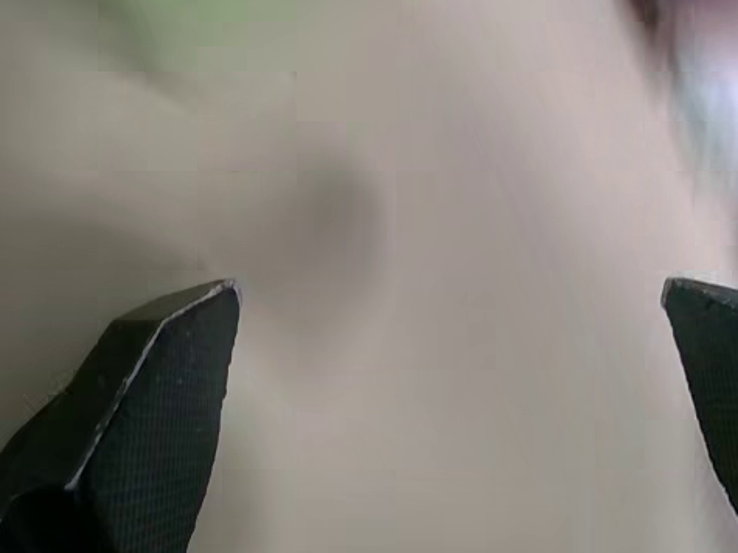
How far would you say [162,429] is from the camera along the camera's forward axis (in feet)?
0.237

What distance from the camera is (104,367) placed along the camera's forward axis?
2.68 inches

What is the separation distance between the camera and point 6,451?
6.2 centimetres

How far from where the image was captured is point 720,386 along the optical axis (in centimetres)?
8.2

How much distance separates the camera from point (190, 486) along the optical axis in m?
0.078

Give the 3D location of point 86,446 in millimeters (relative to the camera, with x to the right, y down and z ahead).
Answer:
(-27, 16, 60)

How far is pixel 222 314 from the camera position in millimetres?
94

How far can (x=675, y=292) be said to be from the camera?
3.86 inches

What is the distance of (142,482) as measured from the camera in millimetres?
68

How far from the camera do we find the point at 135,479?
0.067 metres
